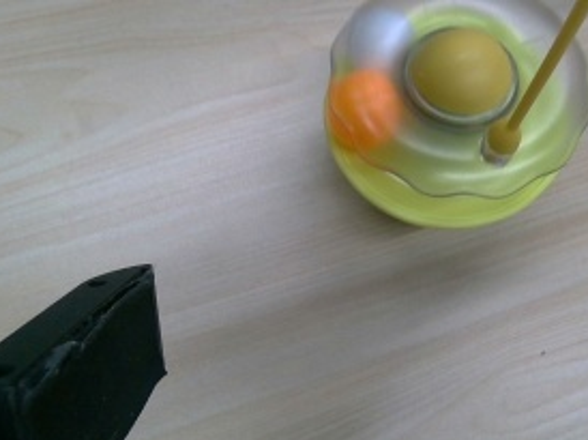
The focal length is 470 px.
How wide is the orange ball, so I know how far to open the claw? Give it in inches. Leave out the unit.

0.9

